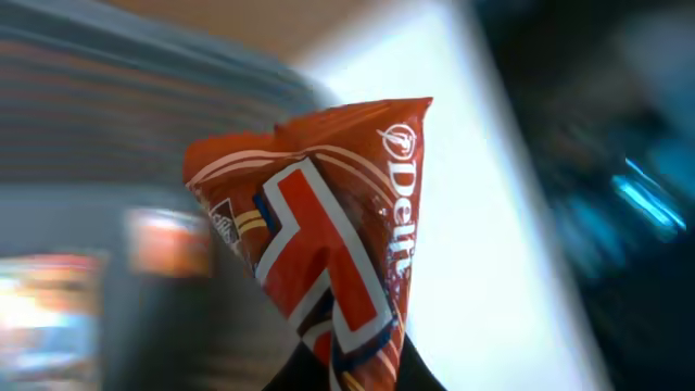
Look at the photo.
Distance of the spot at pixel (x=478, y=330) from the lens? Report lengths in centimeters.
59.5
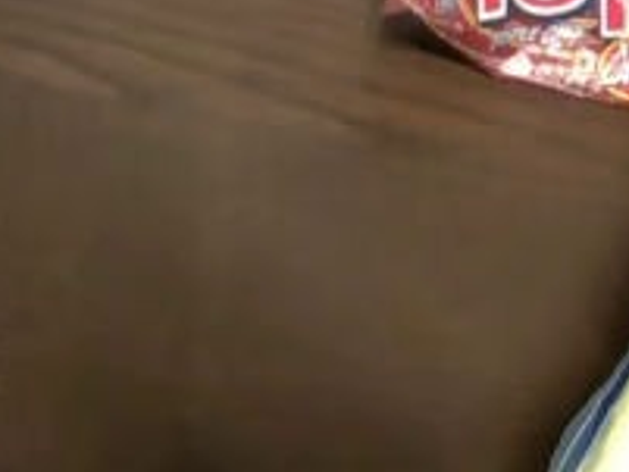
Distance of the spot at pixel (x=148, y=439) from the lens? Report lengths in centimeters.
24.4
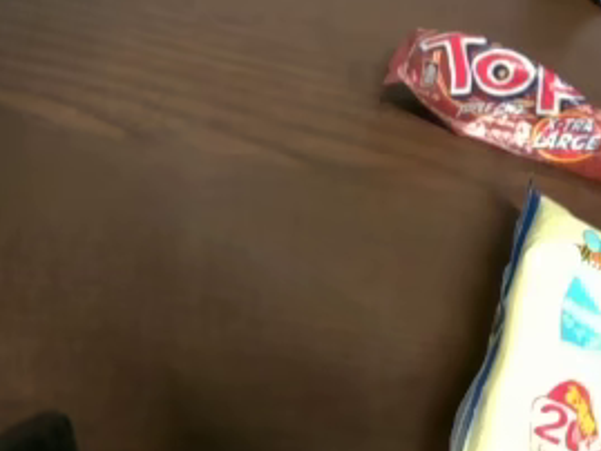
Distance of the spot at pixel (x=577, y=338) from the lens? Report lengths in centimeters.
23.6
